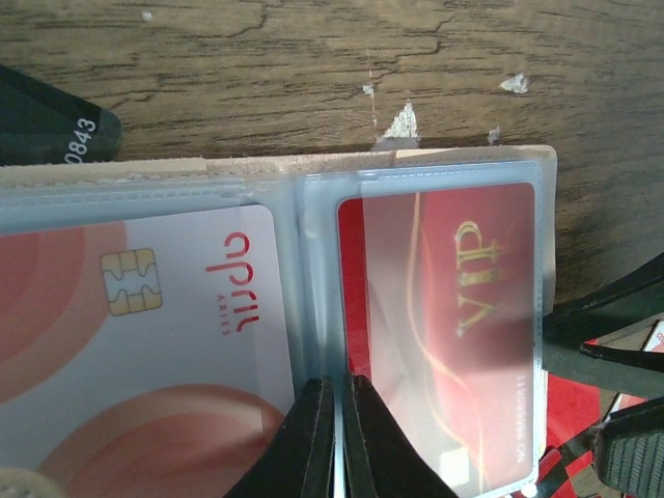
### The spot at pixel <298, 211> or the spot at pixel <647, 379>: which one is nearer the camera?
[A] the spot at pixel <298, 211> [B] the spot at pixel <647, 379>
A

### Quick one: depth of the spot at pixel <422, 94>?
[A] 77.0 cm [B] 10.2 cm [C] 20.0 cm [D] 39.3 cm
B

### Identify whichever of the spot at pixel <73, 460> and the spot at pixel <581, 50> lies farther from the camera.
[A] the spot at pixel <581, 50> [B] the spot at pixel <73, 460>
A

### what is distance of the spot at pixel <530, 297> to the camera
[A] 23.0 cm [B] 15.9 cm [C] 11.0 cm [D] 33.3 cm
C

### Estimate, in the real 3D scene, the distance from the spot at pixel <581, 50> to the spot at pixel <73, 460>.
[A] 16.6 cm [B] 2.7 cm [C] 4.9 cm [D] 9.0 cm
A

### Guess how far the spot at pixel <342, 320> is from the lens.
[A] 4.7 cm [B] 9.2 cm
B

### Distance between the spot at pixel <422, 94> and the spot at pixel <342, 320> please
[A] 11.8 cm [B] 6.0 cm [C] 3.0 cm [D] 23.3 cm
B

